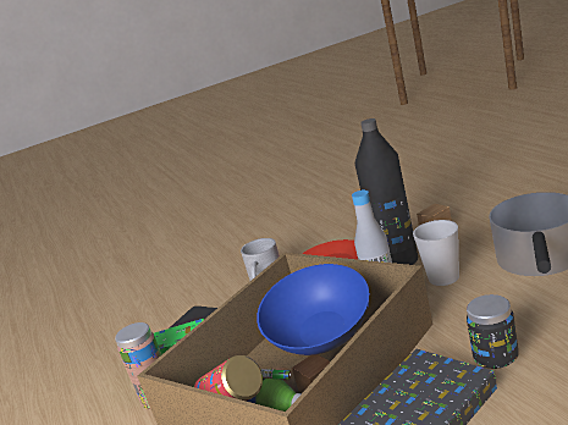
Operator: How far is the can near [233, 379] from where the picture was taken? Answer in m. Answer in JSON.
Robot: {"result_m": 1.01}
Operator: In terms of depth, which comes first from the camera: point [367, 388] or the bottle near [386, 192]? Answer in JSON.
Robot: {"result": "point [367, 388]"}
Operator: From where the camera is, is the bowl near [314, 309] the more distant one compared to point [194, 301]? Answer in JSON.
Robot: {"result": false}
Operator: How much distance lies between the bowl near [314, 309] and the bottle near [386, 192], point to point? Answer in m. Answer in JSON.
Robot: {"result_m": 0.29}
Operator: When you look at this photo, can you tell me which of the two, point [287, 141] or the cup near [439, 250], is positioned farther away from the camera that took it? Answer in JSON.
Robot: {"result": "point [287, 141]"}
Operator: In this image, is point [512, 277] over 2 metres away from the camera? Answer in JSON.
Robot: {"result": false}
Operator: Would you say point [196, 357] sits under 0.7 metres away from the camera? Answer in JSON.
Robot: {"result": false}
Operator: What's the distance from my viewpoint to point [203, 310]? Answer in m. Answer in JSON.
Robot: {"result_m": 1.49}
